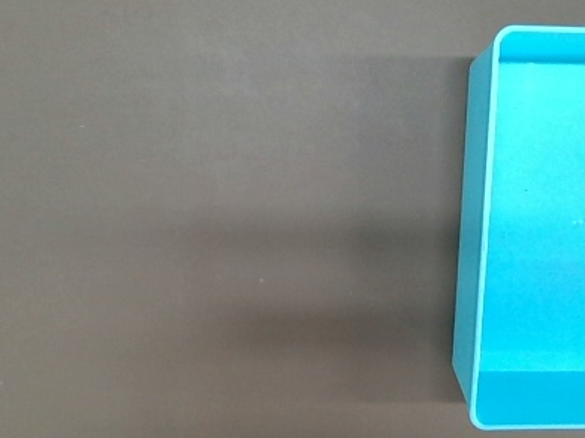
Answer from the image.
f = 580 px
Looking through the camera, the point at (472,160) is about 49.8 centimeters away.
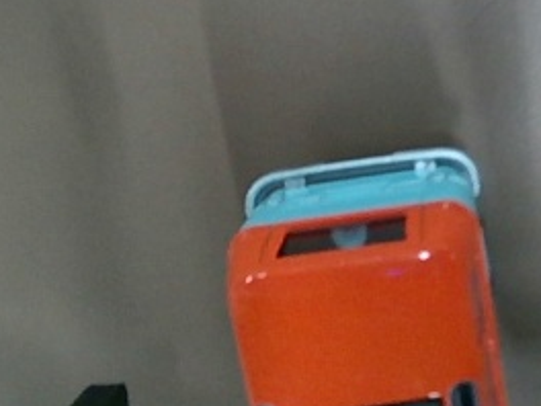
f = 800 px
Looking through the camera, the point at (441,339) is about 13.3 centimeters away.
